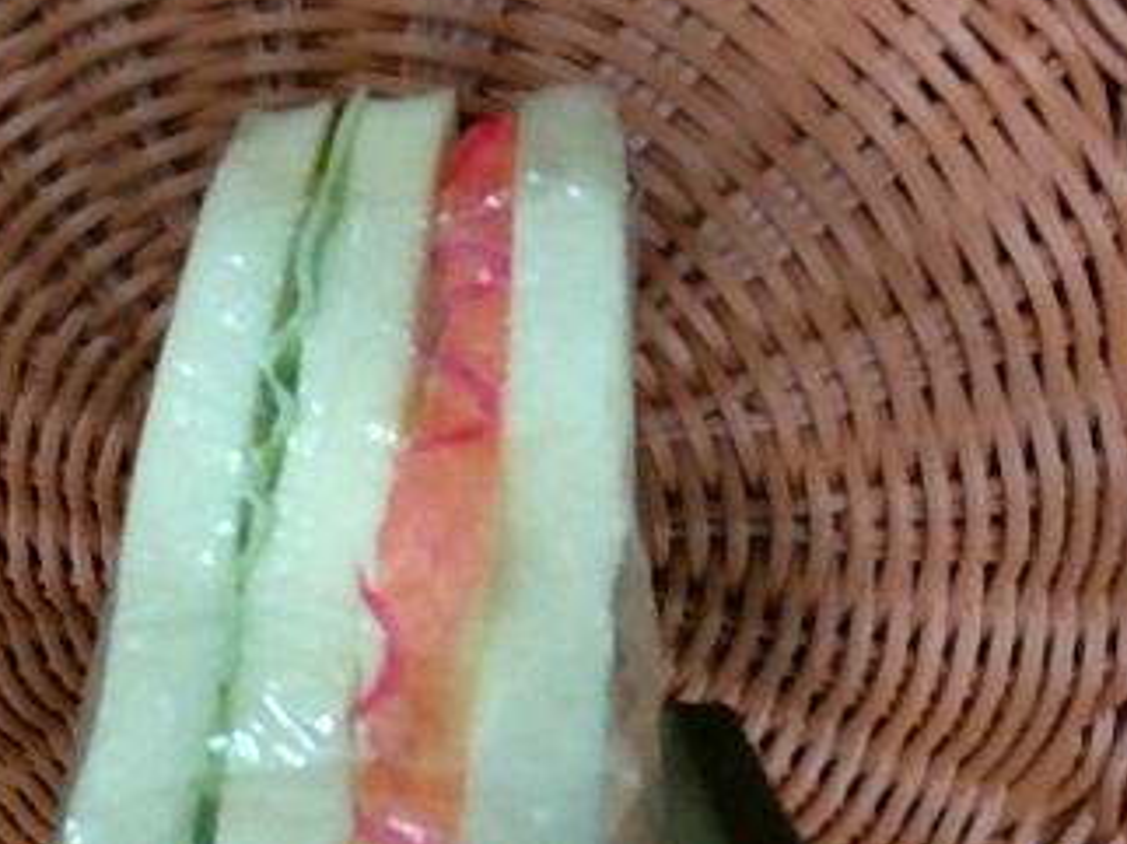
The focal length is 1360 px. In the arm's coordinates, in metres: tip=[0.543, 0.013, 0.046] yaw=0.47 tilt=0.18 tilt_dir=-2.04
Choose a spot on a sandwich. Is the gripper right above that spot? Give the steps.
Sandwich: at (369, 635)
Spot straight below the gripper: (307, 733)
Offset right in the image ≈ 0.013 m
Offset up in the image ≈ 0.032 m
Image right, in the arm's axes = (cos(yaw), sin(yaw)) = (cos(0.47), sin(0.47)) = (0.892, 0.453)
Image up, in the arm's axes = (-sin(yaw), cos(yaw)) = (-0.453, 0.892)
Move = offset right × image right + offset up × image up = 0.013 × (0.892, 0.453) + 0.032 × (-0.453, 0.892) = (-0.003, 0.034) m
New position = tip + move = (0.543, 0.013) + (-0.003, 0.034) = (0.540, 0.047) m
Length of the move = √((-0.003)² + 0.034²) = 0.034 m
Lined up (within 0.02 m)? 0.034 ≥ 0.02, so no
